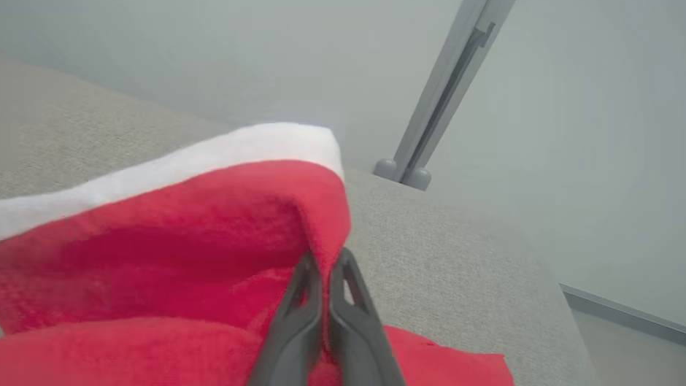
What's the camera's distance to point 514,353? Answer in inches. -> It's 11.3 in away.
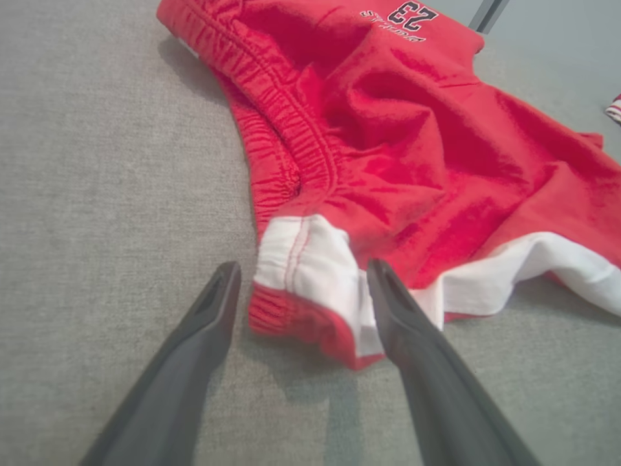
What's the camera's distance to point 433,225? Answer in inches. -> It's 5.7 in away.
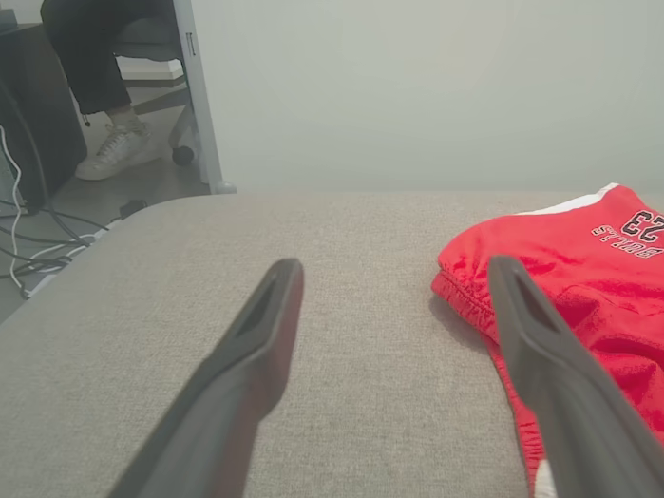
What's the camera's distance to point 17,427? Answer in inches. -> It's 12.0 in away.
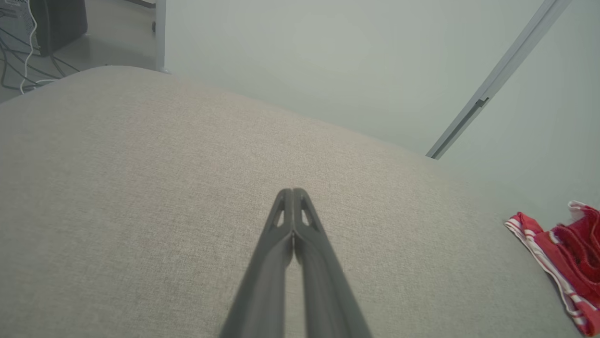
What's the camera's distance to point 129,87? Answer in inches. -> It's 14.3 in away.
